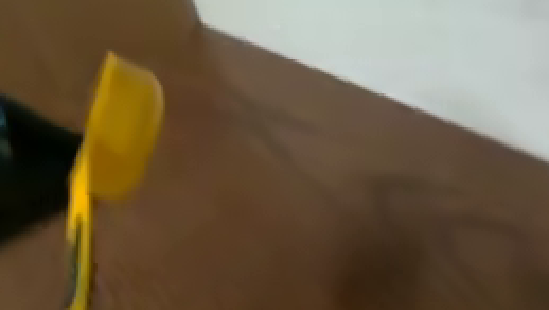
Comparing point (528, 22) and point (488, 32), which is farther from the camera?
point (488, 32)

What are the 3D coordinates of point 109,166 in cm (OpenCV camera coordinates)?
(-6.9, 0.5, 28.6)

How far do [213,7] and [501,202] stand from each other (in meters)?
0.556

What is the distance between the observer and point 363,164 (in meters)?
0.655

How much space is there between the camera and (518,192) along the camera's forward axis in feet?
1.832

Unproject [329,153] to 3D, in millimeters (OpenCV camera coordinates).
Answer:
(55, -1, 689)

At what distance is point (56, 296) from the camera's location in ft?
2.149

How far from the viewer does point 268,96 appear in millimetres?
821

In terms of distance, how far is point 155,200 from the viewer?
72.7cm

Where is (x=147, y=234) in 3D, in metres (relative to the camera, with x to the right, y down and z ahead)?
(-0.126, 0.079, 0.684)

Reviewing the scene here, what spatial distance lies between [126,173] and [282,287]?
0.297m

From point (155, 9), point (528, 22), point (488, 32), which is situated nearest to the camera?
point (528, 22)

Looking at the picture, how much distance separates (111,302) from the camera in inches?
24.38

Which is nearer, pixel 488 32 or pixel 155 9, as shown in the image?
pixel 488 32

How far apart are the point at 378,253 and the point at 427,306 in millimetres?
70

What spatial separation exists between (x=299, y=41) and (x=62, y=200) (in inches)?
21.29

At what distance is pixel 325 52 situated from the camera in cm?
77.3

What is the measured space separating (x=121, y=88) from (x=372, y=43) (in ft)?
1.408

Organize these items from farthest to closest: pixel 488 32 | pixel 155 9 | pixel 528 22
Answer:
pixel 155 9 > pixel 488 32 > pixel 528 22

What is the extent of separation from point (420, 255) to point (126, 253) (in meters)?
0.290

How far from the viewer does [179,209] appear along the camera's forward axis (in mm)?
699

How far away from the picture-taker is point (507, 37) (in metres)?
0.523
